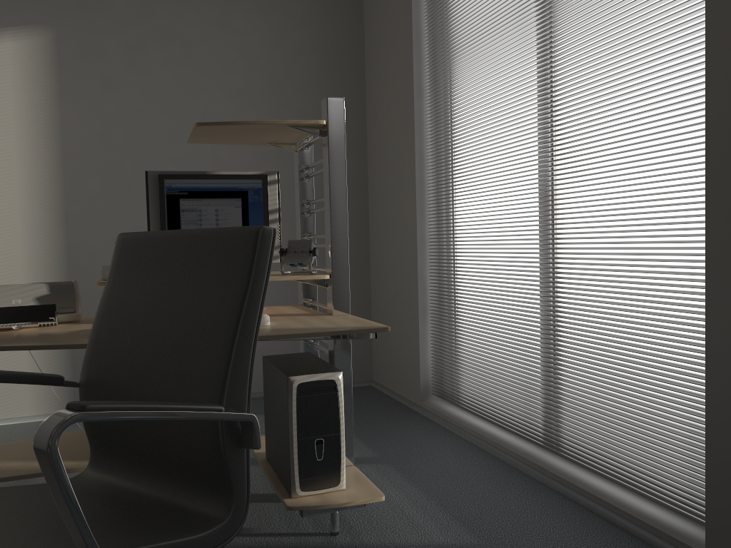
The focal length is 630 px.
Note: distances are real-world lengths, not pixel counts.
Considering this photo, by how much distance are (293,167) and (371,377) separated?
1.57 m

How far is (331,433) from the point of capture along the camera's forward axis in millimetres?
2189

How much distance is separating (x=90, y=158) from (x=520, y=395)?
9.34 feet

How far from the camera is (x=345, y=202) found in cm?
243

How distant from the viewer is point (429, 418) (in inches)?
141

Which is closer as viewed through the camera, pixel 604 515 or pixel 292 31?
pixel 604 515

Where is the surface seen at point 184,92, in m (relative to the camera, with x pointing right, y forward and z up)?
(-1.15, 4.01, 1.15)

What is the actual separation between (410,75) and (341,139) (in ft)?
4.88

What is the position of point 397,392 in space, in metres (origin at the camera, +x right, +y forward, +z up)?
(0.21, 4.10, -0.77)

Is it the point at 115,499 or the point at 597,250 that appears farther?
the point at 597,250

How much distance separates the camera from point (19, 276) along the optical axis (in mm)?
3726

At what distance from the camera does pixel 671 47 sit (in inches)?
78.9

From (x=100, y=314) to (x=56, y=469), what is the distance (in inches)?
25.7

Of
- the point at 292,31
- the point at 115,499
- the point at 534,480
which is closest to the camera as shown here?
the point at 115,499

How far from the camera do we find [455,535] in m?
2.16

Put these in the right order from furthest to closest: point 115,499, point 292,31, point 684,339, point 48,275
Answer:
point 292,31 → point 48,275 → point 684,339 → point 115,499

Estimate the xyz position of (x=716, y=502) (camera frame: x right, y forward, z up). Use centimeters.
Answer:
(102, 185, -67)

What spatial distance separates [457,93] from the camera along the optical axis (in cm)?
335

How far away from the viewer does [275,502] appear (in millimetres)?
2479

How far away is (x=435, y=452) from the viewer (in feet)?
9.93

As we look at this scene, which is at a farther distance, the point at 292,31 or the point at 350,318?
the point at 292,31

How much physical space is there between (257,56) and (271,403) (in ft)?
8.56

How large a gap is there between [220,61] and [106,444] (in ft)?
10.5
